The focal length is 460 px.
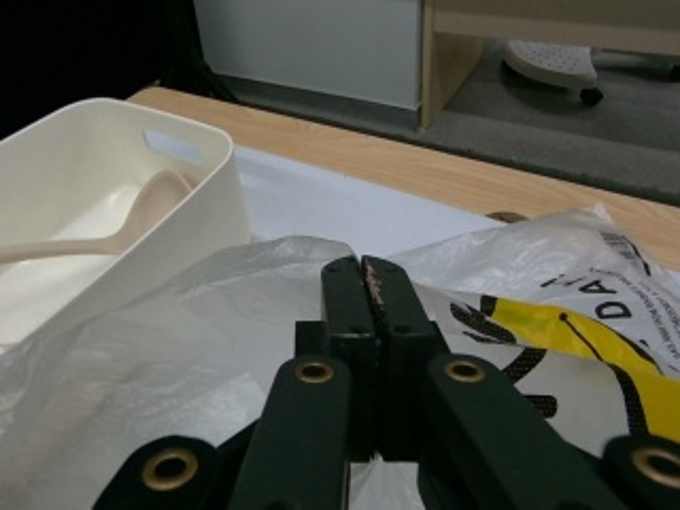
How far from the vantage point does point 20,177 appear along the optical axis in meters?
0.371

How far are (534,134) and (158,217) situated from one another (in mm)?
1391

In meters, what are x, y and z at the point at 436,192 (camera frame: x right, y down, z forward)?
(0.089, -0.058, 0.432)

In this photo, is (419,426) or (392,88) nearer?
(419,426)

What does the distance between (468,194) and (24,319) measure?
38.6cm

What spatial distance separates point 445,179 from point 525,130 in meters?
1.225

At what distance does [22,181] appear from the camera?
1.224 feet

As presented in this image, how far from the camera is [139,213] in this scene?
0.384 metres

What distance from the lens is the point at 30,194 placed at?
381mm

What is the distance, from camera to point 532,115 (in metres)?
1.569

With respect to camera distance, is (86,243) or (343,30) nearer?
(86,243)

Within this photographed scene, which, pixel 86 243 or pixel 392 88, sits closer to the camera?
pixel 86 243

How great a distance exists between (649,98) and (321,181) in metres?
1.602

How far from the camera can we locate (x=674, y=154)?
4.458 ft

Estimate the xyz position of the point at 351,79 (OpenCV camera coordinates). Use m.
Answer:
(0.039, -0.612, 1.613)

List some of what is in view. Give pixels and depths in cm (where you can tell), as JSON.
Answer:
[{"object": "spoon", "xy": [130, 228], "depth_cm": 37.7}, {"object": "white tub", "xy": [215, 202], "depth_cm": 30.4}, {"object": "film", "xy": [181, 360]}]

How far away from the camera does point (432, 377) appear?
6.8 centimetres

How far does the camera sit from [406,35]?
1.405m
